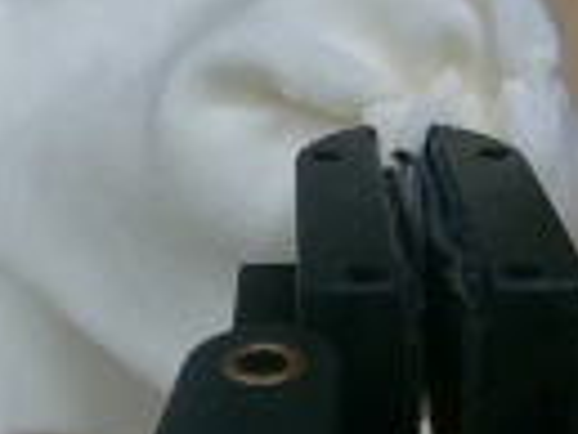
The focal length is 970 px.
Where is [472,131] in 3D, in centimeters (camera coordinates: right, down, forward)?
(2.1, -1.0, 11.2)

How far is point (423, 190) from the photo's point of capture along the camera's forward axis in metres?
0.102

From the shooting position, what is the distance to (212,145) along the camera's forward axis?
0.116 metres

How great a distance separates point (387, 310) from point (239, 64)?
1.77 inches

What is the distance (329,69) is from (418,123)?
0.012m

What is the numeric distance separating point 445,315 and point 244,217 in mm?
35

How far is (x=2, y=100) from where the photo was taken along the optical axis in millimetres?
166

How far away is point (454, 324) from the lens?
3.36 inches

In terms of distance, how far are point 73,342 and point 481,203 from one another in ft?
0.315

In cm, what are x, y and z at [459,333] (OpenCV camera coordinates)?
(1.5, 1.0, 8.4)

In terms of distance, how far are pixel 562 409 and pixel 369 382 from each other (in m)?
0.016

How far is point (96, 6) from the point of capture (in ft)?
0.496

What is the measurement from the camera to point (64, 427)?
0.537 ft

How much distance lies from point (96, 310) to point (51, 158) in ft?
0.085

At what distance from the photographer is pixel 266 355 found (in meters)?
0.077

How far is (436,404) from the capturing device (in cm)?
9.0

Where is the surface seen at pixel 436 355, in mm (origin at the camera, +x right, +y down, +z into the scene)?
(14, 13, 90)

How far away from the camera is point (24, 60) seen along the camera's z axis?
0.163 meters
